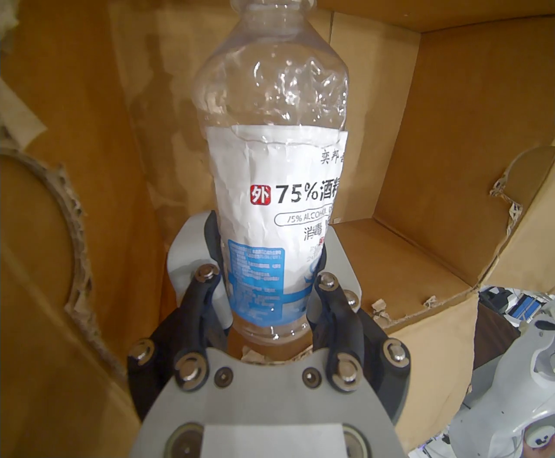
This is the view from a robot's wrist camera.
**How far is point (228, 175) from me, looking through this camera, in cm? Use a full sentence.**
The camera is separated from point (228, 175) by 7.7 centimeters.

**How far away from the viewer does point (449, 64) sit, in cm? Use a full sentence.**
Relative to the camera, point (449, 64) sits at a depth of 16.2 centimeters.

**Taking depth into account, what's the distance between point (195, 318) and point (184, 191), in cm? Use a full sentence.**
As the crow flies, point (195, 318) to point (184, 191) is 16.4 centimeters.

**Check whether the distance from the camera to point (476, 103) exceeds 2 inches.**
yes

